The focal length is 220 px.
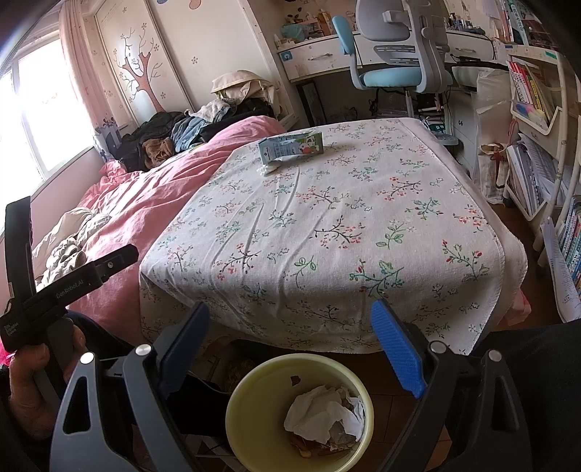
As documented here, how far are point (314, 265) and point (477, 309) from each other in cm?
17.9

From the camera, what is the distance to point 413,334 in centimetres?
7.6

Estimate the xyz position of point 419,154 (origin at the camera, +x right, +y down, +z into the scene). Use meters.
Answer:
(0.215, -0.148, 0.306)

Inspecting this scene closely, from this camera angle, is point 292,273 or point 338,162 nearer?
point 292,273

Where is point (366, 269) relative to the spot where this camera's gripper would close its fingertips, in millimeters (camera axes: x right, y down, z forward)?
(64, -15, 55)

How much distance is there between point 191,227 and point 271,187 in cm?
15.4

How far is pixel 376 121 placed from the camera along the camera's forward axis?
0.485 m

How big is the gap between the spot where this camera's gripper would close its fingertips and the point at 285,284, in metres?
0.086

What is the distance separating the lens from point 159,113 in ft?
4.008

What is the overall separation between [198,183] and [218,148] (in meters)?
0.183

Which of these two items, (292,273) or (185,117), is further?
(185,117)

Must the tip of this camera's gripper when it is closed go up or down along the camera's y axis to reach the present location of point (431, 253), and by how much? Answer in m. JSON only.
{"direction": "up", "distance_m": 0.028}

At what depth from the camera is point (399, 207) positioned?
227mm

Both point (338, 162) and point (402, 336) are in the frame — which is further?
point (338, 162)

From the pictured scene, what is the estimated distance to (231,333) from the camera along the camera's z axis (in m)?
0.415

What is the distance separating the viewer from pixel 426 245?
17.4 cm

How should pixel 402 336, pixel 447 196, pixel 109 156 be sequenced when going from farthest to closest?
pixel 109 156 → pixel 447 196 → pixel 402 336

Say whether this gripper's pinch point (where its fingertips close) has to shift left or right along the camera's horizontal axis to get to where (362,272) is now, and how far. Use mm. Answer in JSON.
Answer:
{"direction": "right", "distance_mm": 61}

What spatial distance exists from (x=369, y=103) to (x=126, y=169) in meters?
1.738

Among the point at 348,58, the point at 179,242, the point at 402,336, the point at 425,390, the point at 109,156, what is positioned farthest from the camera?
the point at 109,156

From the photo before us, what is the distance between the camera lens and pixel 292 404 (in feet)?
1.292

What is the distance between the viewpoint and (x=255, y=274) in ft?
0.748

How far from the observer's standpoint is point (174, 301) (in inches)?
14.62

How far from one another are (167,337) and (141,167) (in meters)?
1.448

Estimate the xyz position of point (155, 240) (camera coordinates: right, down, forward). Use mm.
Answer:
(-277, -8, 402)

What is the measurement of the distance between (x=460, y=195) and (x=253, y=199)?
303mm

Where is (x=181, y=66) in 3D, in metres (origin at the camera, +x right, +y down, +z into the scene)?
(-0.732, -1.191, 1.003)
